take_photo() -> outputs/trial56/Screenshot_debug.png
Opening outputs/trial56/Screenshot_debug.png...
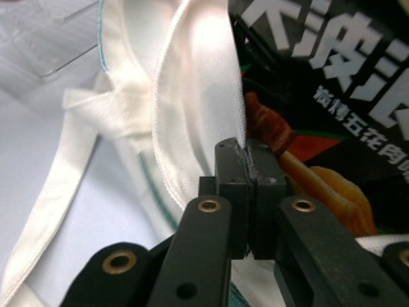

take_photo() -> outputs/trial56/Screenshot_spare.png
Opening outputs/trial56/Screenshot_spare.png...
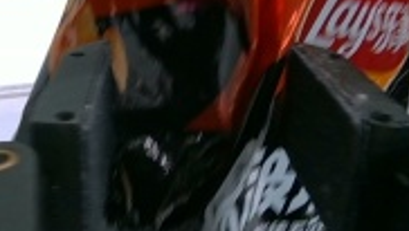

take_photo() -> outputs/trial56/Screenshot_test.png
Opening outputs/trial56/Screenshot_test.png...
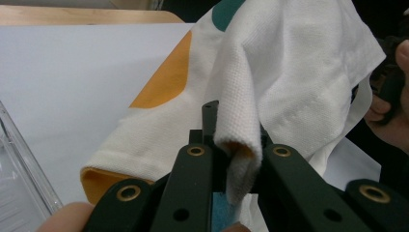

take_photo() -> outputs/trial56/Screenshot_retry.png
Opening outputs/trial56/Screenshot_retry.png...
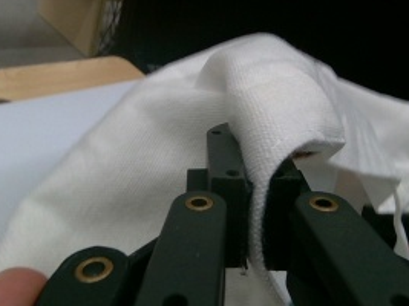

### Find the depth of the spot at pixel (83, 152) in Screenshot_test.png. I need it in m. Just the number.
0.198

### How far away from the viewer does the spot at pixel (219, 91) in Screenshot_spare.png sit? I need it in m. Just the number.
0.103

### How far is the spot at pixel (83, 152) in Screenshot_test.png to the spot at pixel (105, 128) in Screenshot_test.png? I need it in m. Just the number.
0.034

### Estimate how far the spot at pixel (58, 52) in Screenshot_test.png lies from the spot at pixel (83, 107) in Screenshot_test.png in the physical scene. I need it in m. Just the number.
0.105

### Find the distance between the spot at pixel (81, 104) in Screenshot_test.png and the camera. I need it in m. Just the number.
0.233

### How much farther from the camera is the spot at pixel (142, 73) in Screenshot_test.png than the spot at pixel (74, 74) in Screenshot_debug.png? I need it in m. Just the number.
0.052

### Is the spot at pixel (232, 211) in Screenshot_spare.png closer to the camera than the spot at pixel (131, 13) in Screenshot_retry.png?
Yes.

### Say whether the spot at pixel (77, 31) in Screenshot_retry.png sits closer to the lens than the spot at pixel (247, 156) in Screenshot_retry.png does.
No.

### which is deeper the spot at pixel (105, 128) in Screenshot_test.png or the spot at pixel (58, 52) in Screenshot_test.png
spot at pixel (58, 52) in Screenshot_test.png

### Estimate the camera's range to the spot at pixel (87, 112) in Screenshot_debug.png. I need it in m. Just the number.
0.213

